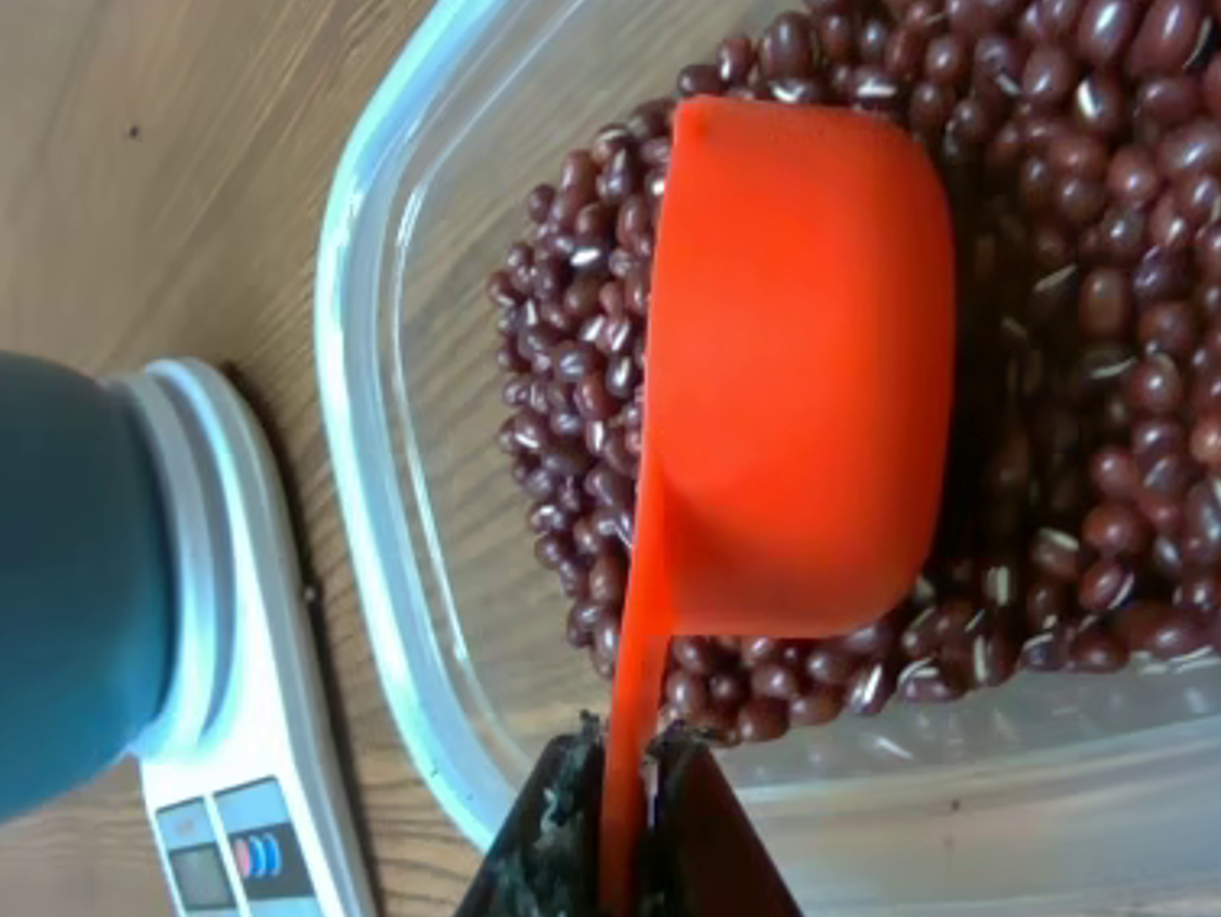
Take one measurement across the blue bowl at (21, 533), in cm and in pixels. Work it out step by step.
Real span ≈ 13.8 cm
Opposite edges: (2, 353), (46, 798)
Apparent span = sqrt((46 - 2)^2 + (798 - 353)^2) = 447 px
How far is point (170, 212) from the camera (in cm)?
44.5
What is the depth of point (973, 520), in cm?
12.7
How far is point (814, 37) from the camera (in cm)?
13.8
